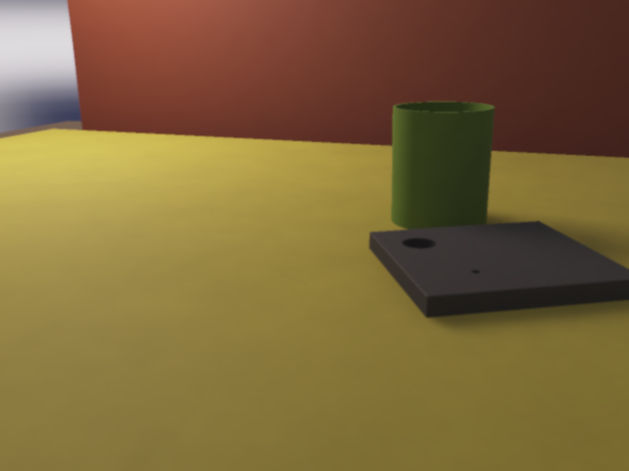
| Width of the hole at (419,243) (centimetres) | 2.2 cm |
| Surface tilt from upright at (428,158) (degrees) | 0 degrees |
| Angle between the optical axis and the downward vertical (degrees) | 73 degrees |
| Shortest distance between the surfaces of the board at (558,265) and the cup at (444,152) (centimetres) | 2.1 cm |
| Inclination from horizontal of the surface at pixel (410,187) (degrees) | 90 degrees |
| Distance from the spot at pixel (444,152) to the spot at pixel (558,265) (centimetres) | 12.3 cm |
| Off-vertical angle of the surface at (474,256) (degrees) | 90 degrees |
